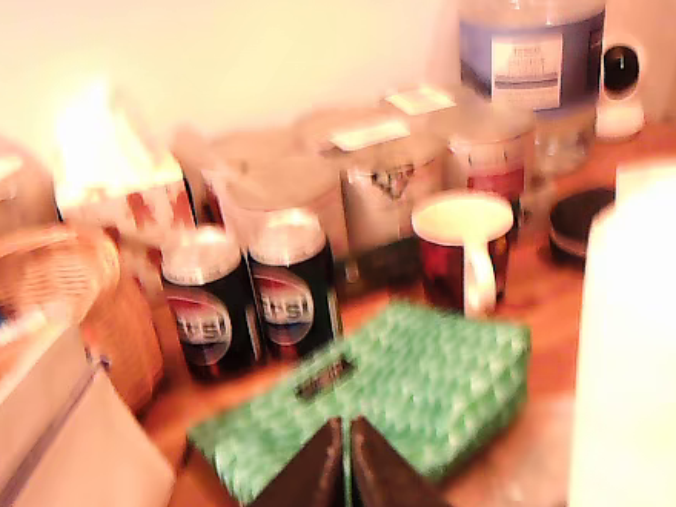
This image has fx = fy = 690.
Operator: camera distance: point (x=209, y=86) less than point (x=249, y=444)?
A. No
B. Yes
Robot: A
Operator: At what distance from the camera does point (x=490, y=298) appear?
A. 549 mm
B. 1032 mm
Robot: A
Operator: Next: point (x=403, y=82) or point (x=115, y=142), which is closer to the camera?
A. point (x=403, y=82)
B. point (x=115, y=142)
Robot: B
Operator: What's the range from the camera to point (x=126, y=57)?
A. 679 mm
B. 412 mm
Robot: A
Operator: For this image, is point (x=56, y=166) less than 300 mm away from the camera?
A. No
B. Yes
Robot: A
